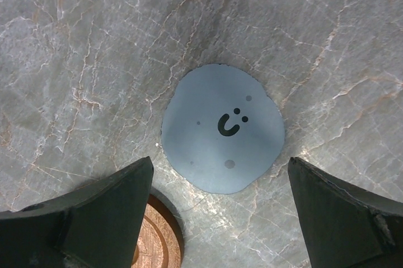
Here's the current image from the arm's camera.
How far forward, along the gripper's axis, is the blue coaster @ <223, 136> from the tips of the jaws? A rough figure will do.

~2 centimetres.

